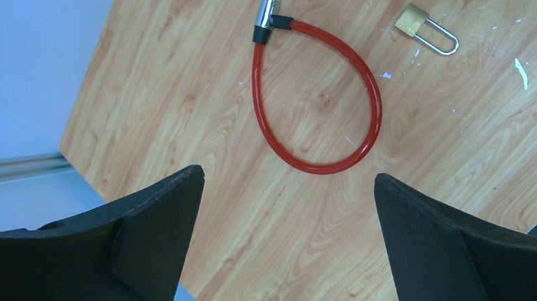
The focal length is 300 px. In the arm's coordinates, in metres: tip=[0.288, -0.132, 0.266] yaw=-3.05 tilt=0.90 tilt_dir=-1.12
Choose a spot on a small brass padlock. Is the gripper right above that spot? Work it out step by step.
Small brass padlock: at (414, 18)
Going straight down, the gripper lands at: (369, 145)
Offset right in the picture ≈ 0.048 m
Offset up in the picture ≈ 0.147 m
Picture right, in the arm's axes = (cos(yaw), sin(yaw)) = (cos(-3.05), sin(-3.05)) = (-0.996, -0.091)
Picture up, in the arm's axes = (-sin(yaw), cos(yaw)) = (0.091, -0.996)
Move = offset right × picture right + offset up × picture up = 0.048 × (-0.996, -0.091) + 0.147 × (0.091, -0.996) = (-0.034, -0.151) m
Target = tip + move = (0.288, -0.132) + (-0.034, -0.151) = (0.254, -0.283) m
Distance to move = √((-0.034)² + (-0.151)²) = 0.155 m
Lined up (within 0.02 m)? 0.155 ≥ 0.02, so no
